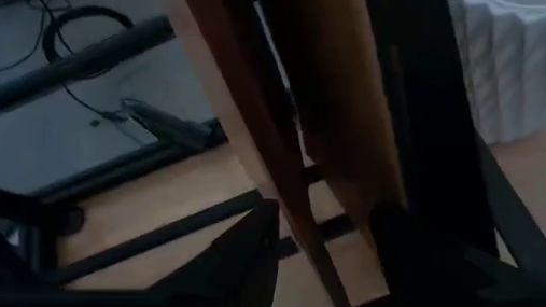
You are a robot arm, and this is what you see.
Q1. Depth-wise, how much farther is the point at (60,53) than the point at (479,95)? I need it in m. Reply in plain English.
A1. Roughly 1.20m farther from the camera.

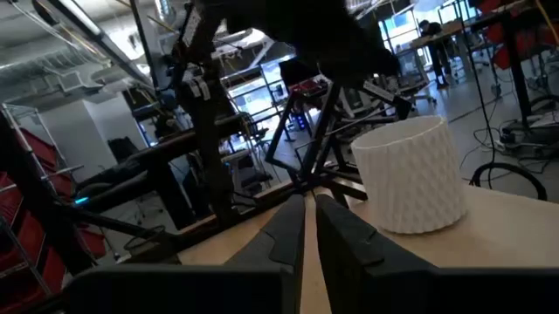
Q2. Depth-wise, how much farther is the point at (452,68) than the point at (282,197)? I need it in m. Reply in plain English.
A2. Roughly 3.20m farther from the camera.

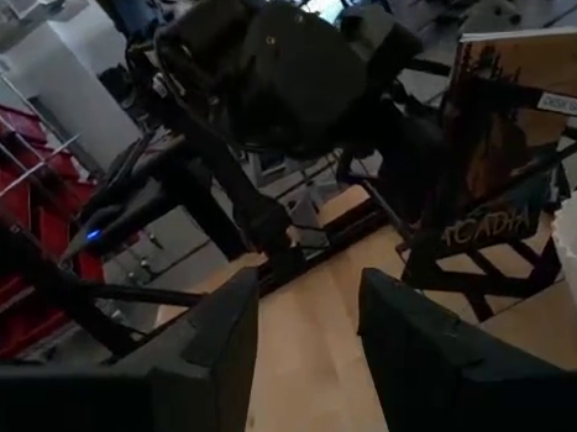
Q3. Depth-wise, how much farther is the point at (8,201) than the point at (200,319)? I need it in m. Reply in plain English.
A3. Roughly 1.91m farther from the camera.

